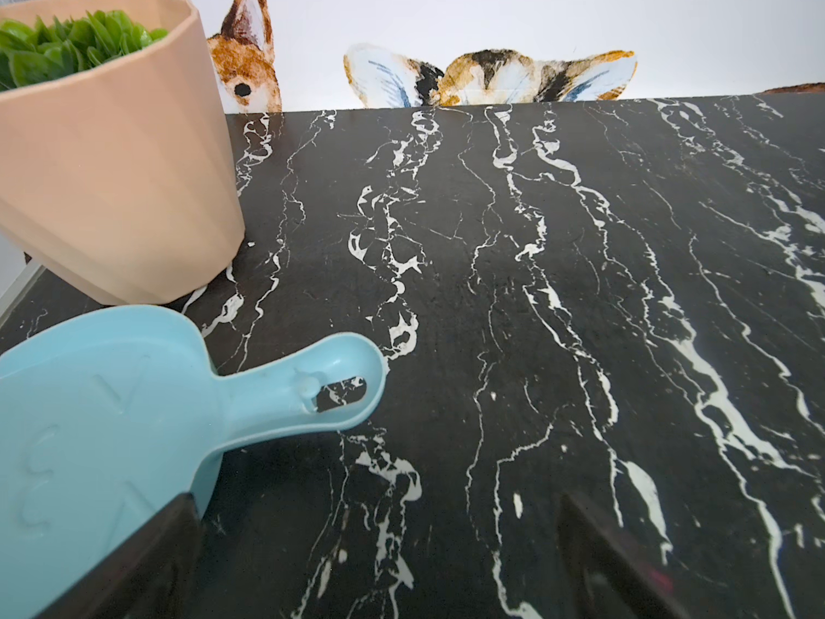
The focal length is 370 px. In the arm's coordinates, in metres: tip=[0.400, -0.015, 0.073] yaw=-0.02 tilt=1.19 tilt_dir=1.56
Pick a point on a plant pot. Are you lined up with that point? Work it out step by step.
Plant pot: at (92, 160)
Where the gripper would land if lowered straight down: (387, 554)
Gap right in the picture: about -0.117 m
Gap up in the picture: about 0.116 m
Picture right, in the arm's axes = (cos(yaw), sin(yaw)) = (cos(-0.02), sin(-0.02)) = (1.000, -0.020)
Picture up, in the arm's axes = (-sin(yaw), cos(yaw)) = (0.020, 1.000)
Move = gap right * picture right + gap up * picture up = -0.117 * (1.000, -0.020) + 0.116 * (0.020, 1.000) = (-0.115, 0.118) m
New position = tip + move = (0.400, -0.015) + (-0.115, 0.118) = (0.285, 0.103) m
Length of the move = sqrt((-0.115)^2 + 0.118^2) = 0.165 m
Lined up (within 0.02 m)? 0.165 >= 0.02, so no
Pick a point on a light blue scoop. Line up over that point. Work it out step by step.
Light blue scoop: at (110, 420)
Where the gripper would land if lowered straight down: (387, 554)
Gap right in the picture: about -0.124 m
Gap up in the picture: about 0.048 m
Picture right, in the arm's axes = (cos(yaw), sin(yaw)) = (cos(-0.02), sin(-0.02)) = (1.000, -0.020)
Picture up, in the arm's axes = (-sin(yaw), cos(yaw)) = (0.020, 1.000)
Move = gap right * picture right + gap up * picture up = -0.124 * (1.000, -0.020) + 0.048 * (0.020, 1.000) = (-0.123, 0.050) m
New position = tip + move = (0.400, -0.015) + (-0.123, 0.050) = (0.277, 0.035) m
Length of the move = sqrt((-0.123)^2 + 0.050^2) = 0.133 m
Lined up already (within 0.02 m)? 0.133 >= 0.02, so no
